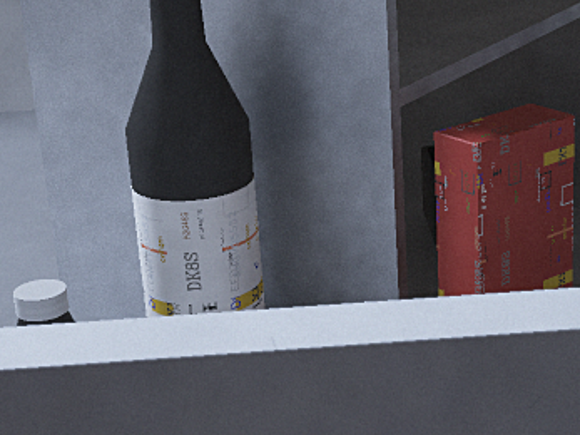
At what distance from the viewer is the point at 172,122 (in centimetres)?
81.3

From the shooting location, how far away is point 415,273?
3.438ft

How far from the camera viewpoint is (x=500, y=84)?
1158mm

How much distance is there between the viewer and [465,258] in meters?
0.82

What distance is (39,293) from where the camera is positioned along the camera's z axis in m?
0.79

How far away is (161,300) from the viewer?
857 millimetres

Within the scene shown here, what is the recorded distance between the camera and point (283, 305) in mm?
922

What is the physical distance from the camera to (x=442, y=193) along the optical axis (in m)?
0.82

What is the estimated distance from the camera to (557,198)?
0.84 metres
